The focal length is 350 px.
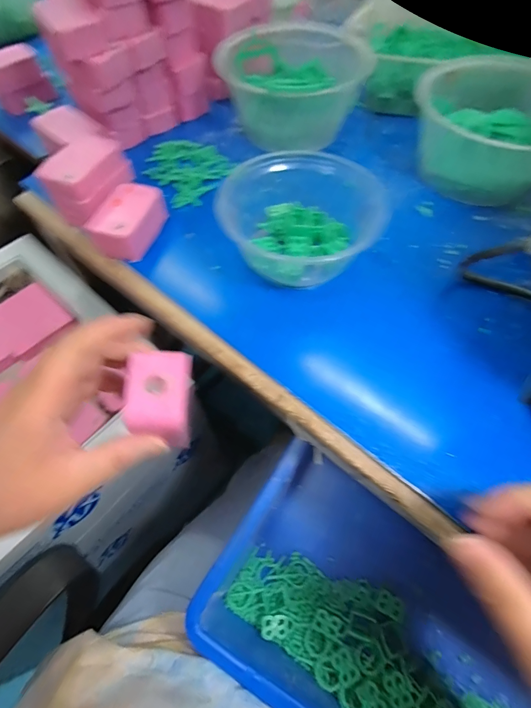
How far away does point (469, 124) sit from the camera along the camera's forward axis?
35.9cm

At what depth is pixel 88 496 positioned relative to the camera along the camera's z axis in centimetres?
42.3

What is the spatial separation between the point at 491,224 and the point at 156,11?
0.40 metres

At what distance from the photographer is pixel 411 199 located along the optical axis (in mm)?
376

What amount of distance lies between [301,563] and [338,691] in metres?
0.10

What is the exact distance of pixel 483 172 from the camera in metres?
0.35

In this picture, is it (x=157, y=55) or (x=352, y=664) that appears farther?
(x=157, y=55)

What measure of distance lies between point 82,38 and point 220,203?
215mm

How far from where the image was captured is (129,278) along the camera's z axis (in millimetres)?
334

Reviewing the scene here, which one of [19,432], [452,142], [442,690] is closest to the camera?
[19,432]

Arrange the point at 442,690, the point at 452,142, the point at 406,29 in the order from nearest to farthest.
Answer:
the point at 442,690, the point at 452,142, the point at 406,29

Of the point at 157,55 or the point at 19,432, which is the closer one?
the point at 19,432

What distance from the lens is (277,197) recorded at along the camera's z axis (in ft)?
1.13

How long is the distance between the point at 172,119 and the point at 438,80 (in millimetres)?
307

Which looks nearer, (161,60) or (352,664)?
(352,664)

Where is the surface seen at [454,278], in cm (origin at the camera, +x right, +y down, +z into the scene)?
(17.6, -7.0, 33.0)

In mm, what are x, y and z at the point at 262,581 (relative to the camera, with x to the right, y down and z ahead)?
(-3, 222, 346)

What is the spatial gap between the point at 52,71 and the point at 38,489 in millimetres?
565

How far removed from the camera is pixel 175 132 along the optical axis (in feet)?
1.46

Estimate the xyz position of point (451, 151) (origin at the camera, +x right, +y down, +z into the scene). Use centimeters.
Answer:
(18.9, -20.6, 36.0)

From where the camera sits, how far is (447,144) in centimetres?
36.0

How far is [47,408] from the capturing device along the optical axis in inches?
6.99

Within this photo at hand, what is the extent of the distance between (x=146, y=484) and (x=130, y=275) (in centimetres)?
33.8
